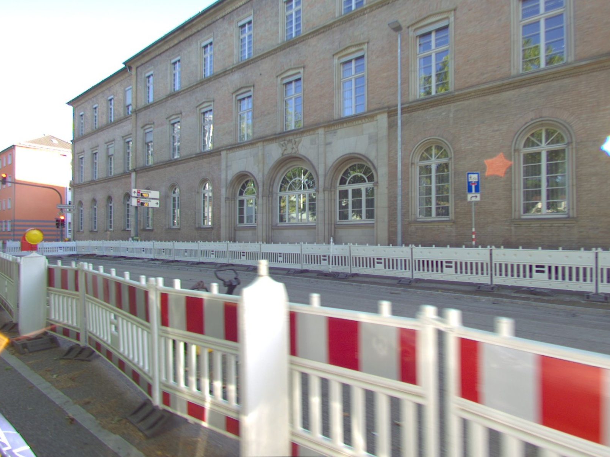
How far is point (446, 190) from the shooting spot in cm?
1359

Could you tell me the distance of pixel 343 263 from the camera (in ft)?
52.3

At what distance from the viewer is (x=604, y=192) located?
10.4 m

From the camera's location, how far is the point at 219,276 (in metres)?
15.0

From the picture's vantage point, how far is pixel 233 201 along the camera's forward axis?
66.3 feet

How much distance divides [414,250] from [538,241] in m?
3.55

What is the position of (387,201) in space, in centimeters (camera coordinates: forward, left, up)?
(1422, -304, 97)

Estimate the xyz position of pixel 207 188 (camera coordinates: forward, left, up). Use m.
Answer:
(21.61, 5.60, 2.21)

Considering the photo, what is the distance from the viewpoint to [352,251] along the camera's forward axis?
1273 cm

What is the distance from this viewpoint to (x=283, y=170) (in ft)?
59.5

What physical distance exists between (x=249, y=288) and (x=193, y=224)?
12378 mm

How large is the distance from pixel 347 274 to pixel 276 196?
276 inches

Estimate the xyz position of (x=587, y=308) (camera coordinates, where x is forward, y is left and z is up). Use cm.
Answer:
(823, -594, -164)

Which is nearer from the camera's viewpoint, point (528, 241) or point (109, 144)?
point (528, 241)

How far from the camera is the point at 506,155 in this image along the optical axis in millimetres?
11800

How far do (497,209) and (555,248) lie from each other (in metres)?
1.86

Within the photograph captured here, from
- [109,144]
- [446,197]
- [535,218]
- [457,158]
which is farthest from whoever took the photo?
[109,144]

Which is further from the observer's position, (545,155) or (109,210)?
(109,210)

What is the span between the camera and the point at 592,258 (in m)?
8.82

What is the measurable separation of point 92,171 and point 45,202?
21.1 meters

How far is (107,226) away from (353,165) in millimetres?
23393

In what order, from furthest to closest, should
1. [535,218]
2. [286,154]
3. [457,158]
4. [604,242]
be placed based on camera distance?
[286,154] > [457,158] > [535,218] > [604,242]

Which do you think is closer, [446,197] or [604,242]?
[604,242]
